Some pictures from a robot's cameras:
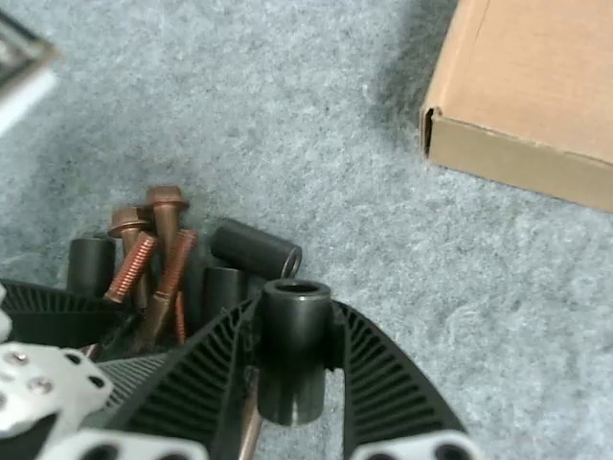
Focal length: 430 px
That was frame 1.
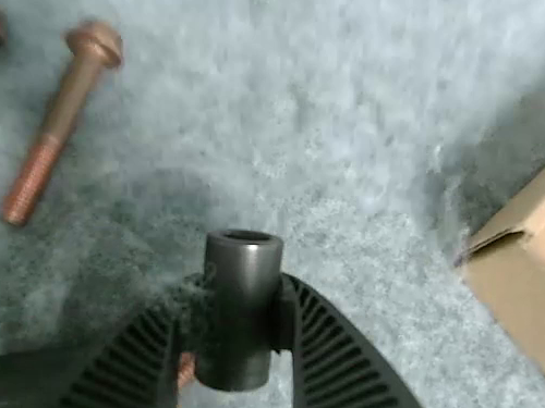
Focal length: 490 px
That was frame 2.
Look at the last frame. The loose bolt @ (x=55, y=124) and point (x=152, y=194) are 37 millimetres apart.
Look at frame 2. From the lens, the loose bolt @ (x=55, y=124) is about 153 millimetres away.
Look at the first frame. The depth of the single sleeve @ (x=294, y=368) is 115 millimetres.
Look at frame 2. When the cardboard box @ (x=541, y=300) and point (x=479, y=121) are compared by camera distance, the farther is point (x=479, y=121).
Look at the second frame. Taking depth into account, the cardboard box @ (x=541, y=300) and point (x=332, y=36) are 123 millimetres apart.
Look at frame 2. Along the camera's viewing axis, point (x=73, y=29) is 164 millimetres out.
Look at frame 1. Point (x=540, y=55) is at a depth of 181 millimetres.
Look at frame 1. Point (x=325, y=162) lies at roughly 187 millimetres from the camera.
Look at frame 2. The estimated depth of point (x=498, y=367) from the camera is 169 millimetres.
